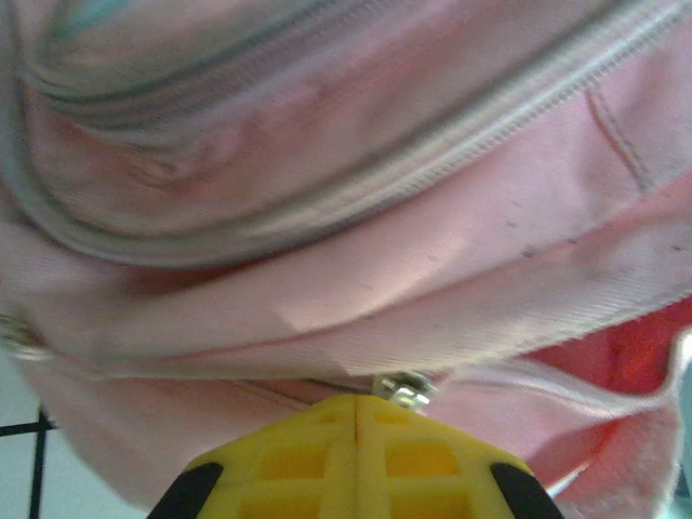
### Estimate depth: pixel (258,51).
Its depth is about 3.4 in.

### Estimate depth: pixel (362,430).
Its depth is about 2.9 in.

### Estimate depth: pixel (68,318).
Its depth is about 4.0 in.

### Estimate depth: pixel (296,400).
Its depth is about 4.1 in.

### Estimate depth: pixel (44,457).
Its depth is about 7.1 in.

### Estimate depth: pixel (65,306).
Its depth is about 4.0 in.

